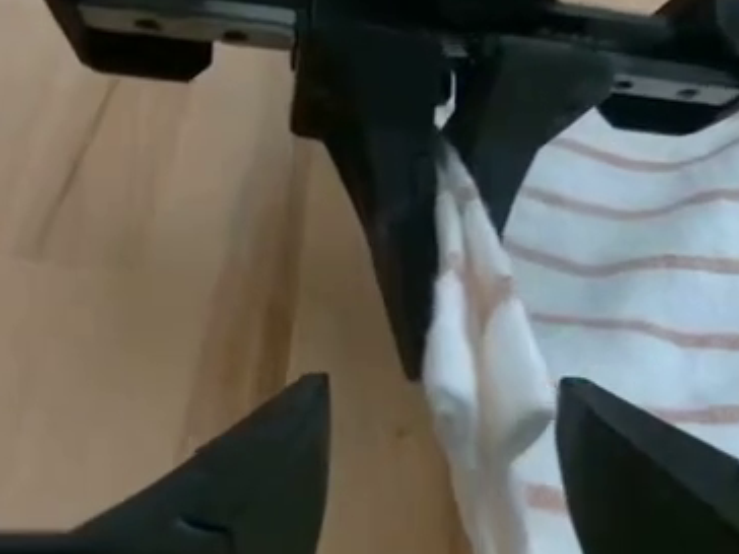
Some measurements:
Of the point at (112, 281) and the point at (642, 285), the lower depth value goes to the point at (112, 281).
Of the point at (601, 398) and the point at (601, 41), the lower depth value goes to the point at (601, 398).
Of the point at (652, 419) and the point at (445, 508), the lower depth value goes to the point at (652, 419).
